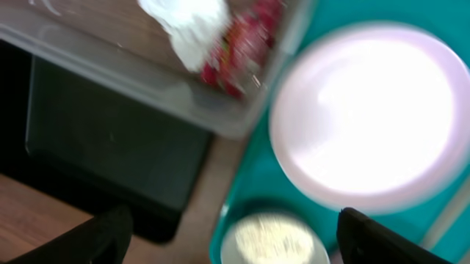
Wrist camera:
required lateral move for the teal tray at pixel (263,191) - right
hand lateral shift for the white plate at pixel (369,128) - 14.5 centimetres right
fingertips to the teal tray at pixel (263,191) along approach axis - 16.8 centimetres
